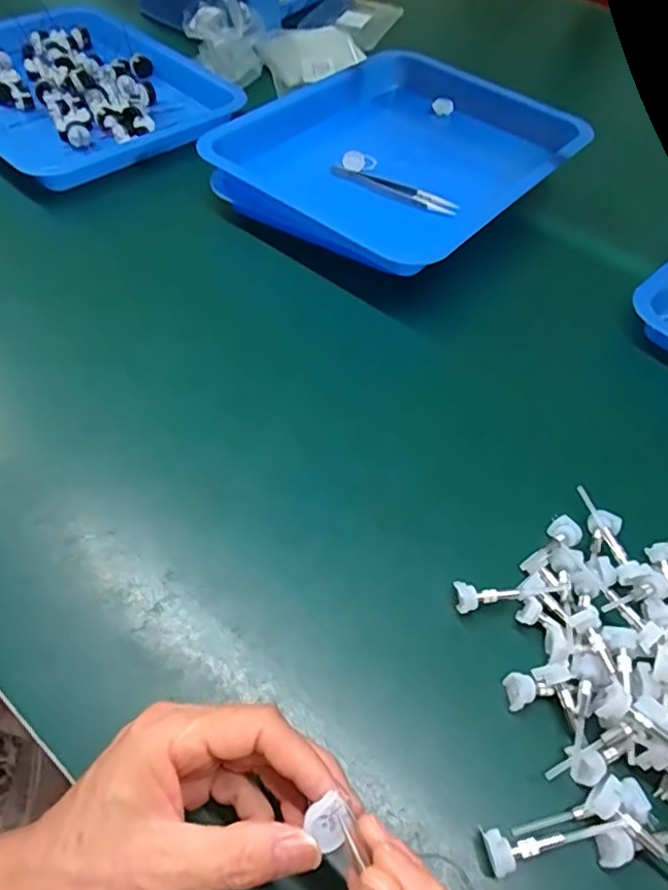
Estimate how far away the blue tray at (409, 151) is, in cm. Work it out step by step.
Endpoints: (197, 151), (593, 132)
True size ~ 39.6 cm
Apparent size = sqrt((593 - 197)**2 + (151 - 132)**2) = 396 px
Focal length ~ 610 px
Distance = focal length * true size / apparent size = 610 * 39.6 / 396 = 61.0 cm
